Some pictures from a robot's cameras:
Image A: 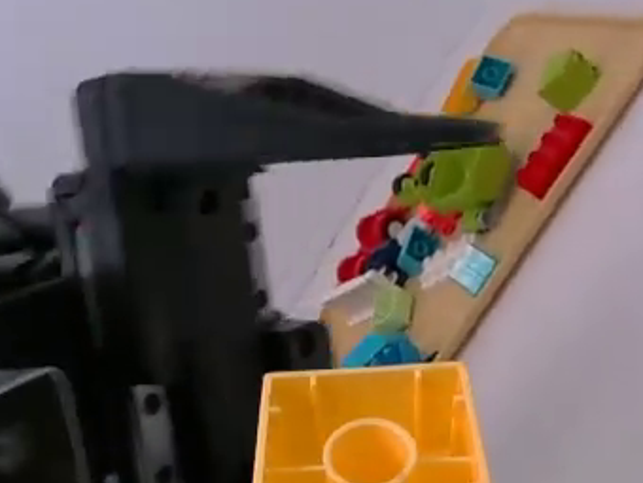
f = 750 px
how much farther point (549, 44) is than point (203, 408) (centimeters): 47
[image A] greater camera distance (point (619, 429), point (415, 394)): point (619, 429)
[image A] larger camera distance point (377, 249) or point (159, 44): point (159, 44)
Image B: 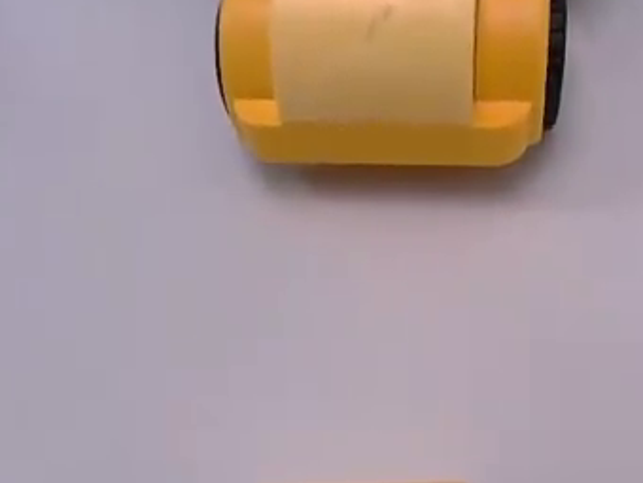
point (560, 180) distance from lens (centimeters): 14
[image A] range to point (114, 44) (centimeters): 80
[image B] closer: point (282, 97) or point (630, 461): point (630, 461)
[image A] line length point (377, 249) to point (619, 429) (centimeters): 35
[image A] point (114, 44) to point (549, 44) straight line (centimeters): 44
